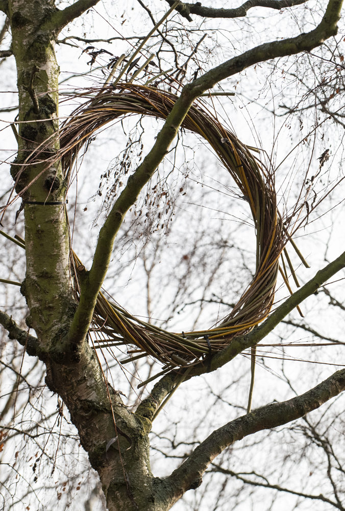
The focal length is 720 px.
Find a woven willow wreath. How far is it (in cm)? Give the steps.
Position in the image: (250, 189)
Endpoints: (148, 87), (221, 349)
Apparent size = √((221 − 148)² + (349 − 87)²) = 272 px
Real size ≈ 77.0 cm
Depth = focal length × real size / apparent size = 720 × 77.0 / 272 = 203.8 cm
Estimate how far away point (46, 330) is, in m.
1.785
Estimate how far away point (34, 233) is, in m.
1.825
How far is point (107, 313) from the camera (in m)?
1.924
